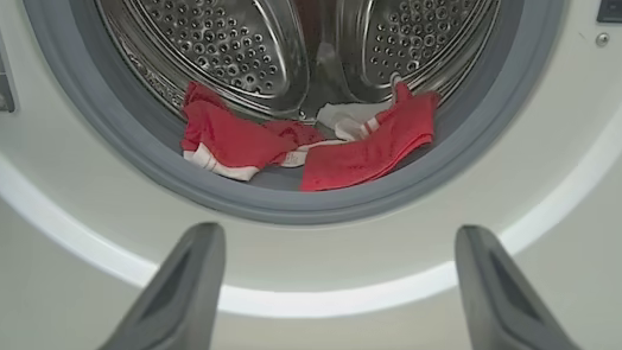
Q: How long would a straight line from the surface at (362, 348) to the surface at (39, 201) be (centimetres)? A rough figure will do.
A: 28
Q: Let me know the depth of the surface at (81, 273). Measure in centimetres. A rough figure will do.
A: 44
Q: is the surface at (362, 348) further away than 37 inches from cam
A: Nope
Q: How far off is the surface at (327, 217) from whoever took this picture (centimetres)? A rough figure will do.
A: 43
